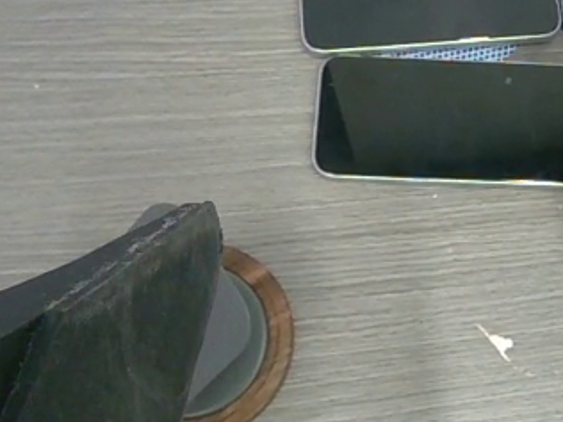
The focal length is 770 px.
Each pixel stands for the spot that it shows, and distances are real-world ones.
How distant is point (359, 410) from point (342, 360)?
2.5cm

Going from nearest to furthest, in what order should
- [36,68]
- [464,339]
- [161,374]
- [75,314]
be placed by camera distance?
[75,314] → [161,374] → [464,339] → [36,68]

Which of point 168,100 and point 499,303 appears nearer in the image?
point 499,303

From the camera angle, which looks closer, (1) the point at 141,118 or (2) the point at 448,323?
(2) the point at 448,323

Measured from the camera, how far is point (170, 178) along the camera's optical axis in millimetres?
421

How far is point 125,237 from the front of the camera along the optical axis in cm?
13.4

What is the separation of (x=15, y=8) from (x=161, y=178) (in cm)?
13.2

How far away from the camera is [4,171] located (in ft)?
1.42

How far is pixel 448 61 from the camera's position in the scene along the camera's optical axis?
1.353ft

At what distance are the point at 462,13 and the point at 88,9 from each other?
208mm

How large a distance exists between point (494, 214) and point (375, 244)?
65mm

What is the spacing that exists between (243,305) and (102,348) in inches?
10.54

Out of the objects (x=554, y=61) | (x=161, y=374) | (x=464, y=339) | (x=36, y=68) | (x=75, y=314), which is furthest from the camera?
(x=36, y=68)

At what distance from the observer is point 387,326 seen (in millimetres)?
389

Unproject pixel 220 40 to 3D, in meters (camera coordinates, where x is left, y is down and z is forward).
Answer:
(0.033, -0.095, 0.438)

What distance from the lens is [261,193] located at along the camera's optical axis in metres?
0.41

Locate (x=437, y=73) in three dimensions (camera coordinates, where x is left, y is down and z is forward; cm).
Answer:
(-8.5, -7.5, 41.2)

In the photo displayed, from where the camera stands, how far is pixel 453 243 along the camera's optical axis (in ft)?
1.30

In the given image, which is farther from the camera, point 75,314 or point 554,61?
point 554,61

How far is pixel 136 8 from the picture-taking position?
44.8 cm

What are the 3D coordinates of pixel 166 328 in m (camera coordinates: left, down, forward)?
(0.017, 0.018, 0.133)

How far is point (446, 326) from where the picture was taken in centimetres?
38.6

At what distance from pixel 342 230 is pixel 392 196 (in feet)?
0.10
